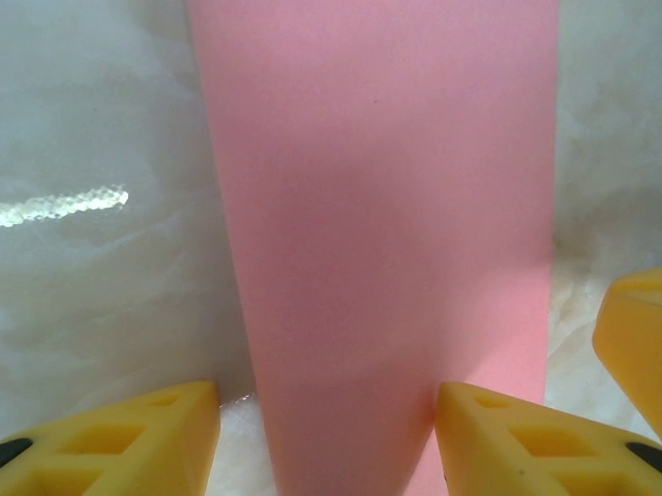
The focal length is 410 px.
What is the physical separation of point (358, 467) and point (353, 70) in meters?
0.098

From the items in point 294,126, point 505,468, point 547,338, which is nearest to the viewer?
point 505,468

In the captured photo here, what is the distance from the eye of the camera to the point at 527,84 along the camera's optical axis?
97 mm

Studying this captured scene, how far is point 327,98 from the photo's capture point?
8.2 cm

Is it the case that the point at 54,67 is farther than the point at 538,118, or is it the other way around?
the point at 538,118

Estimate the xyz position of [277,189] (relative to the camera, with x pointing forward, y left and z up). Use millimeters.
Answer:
(84, 10, 13)

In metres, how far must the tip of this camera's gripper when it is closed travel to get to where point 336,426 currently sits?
0.013

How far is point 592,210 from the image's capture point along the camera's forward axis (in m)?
0.114

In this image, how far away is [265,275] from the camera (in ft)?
0.289

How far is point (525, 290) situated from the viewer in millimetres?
112

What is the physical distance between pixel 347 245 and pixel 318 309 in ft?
0.053

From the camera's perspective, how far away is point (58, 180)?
0.074m

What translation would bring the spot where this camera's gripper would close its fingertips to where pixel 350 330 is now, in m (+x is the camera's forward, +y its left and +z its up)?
(0.003, -0.005, 0.016)

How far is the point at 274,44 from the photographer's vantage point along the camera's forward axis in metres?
0.077

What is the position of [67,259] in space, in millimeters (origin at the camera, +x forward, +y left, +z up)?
(78, 49, -2)

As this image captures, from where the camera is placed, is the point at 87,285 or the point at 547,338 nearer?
the point at 87,285

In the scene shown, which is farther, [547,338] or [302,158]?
[547,338]

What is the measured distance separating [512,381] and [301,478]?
66 mm

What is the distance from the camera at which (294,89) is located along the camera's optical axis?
0.080 m

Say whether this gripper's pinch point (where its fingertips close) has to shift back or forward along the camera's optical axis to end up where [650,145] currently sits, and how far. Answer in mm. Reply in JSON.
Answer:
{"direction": "forward", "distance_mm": 21}

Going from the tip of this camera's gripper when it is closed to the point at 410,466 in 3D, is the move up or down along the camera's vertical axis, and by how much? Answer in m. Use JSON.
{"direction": "down", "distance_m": 0.026}

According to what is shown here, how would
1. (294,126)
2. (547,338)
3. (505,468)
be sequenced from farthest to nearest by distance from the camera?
(547,338), (294,126), (505,468)

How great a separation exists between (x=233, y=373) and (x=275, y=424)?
17mm

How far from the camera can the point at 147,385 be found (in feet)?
0.289

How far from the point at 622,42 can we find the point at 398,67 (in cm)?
6.5

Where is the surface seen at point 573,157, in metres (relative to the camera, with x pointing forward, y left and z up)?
(0.108, -0.067, 0.025)

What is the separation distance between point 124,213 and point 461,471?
82 mm
